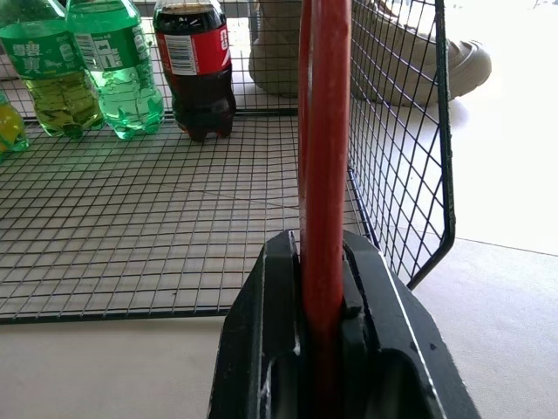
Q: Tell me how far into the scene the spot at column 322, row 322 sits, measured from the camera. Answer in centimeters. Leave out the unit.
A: 6.0
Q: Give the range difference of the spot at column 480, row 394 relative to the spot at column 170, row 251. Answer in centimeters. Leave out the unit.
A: -7.3
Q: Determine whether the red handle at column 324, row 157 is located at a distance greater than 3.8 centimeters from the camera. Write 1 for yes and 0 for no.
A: 1
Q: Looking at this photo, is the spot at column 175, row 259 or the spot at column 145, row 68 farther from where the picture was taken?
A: spot at column 145, row 68
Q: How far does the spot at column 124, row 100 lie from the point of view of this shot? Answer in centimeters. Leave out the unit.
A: 31.4
